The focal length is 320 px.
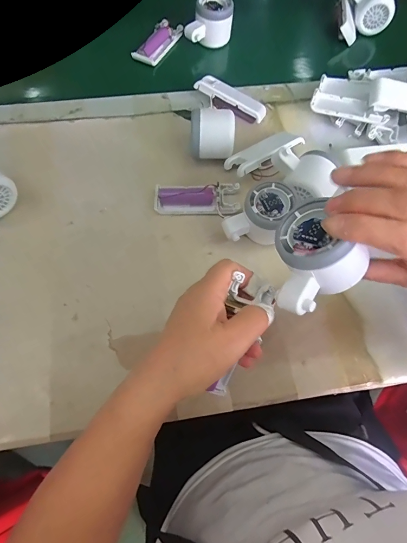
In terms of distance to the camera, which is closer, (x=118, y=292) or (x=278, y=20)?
(x=118, y=292)

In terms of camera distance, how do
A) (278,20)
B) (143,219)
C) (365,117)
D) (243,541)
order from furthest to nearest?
(278,20), (365,117), (143,219), (243,541)

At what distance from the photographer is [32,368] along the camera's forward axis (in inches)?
12.77

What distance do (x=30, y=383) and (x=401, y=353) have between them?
384 mm

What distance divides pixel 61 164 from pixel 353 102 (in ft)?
1.350

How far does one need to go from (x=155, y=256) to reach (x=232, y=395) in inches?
6.89

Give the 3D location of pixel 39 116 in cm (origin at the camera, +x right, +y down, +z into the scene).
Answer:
(-22.8, -21.6, 45.3)

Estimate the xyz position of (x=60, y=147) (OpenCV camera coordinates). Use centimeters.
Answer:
(-19.5, -16.9, 44.1)

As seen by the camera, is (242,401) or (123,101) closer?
(242,401)

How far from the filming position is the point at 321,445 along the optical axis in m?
0.376

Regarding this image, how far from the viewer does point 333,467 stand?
344 millimetres

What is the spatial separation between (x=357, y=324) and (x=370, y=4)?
539mm

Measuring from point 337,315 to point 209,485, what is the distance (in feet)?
0.790

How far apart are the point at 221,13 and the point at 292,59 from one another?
0.415 metres

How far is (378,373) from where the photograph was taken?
336 mm

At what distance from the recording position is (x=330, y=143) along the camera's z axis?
456 mm

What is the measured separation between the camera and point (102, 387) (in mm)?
323

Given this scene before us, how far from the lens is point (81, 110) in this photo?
0.465 metres

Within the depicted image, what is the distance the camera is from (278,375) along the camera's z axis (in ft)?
1.088

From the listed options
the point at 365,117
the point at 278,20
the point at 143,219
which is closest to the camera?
the point at 143,219

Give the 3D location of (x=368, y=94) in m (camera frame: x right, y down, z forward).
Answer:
(0.226, -0.242, 0.452)

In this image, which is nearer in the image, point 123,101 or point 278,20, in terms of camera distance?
point 123,101

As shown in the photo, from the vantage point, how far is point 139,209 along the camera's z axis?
40.8 centimetres
